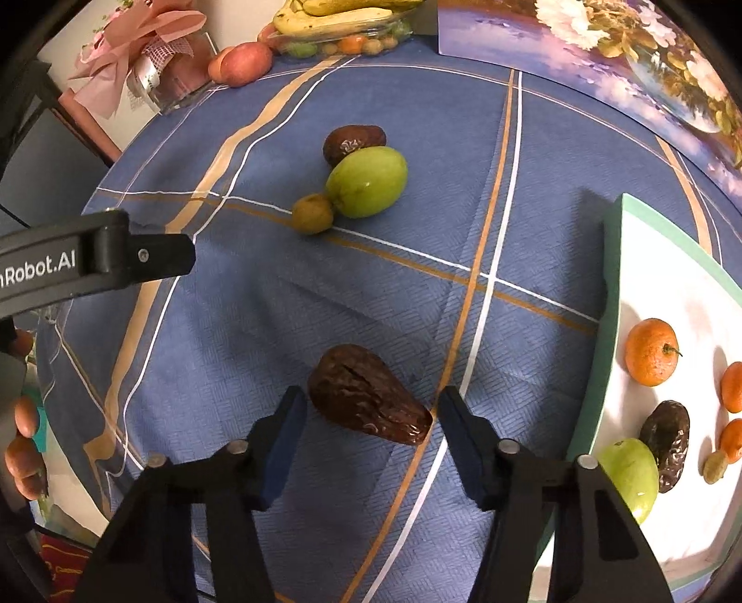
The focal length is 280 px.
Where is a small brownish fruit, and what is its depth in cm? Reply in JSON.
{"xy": [313, 214], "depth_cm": 14.4}
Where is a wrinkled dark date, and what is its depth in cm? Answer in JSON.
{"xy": [366, 394], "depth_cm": 10.4}
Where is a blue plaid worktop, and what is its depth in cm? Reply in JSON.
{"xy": [533, 162], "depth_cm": 14.9}
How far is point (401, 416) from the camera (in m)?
0.11
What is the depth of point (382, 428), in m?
0.11
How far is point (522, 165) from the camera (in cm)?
15.0
